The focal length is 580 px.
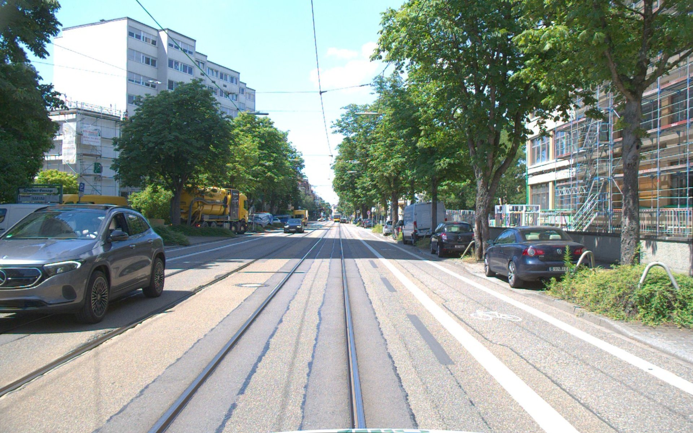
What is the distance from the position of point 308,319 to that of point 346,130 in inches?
1750

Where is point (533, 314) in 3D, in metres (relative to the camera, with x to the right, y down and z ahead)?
(3.01, 1.61, 9.68)

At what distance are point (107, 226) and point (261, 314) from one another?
4.42 meters

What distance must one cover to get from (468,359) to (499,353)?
1.95ft

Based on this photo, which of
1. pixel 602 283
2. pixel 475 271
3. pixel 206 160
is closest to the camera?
pixel 602 283

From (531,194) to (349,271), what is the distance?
42943mm

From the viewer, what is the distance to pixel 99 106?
76.7m

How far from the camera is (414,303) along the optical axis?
34.5ft

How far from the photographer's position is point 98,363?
6034 mm

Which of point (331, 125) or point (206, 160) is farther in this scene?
point (331, 125)

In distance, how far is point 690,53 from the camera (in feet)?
34.1

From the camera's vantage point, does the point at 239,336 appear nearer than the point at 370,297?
Yes

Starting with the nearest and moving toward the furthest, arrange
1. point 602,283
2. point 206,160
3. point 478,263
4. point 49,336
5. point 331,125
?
1. point 49,336
2. point 602,283
3. point 478,263
4. point 206,160
5. point 331,125

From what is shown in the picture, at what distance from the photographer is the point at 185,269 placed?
16.9 metres

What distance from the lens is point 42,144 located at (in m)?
39.0

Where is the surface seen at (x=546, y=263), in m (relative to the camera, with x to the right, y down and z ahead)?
(4.46, 1.10, 13.38)

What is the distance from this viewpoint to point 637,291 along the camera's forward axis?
9074 millimetres

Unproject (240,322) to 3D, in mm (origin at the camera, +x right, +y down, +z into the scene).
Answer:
(-1625, 1509, 8453)

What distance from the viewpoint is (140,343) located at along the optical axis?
6.90m

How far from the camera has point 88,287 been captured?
8290 millimetres

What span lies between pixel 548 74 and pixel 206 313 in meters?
9.01

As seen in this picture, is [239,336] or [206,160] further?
[206,160]

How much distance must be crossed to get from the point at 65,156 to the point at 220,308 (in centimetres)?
5637
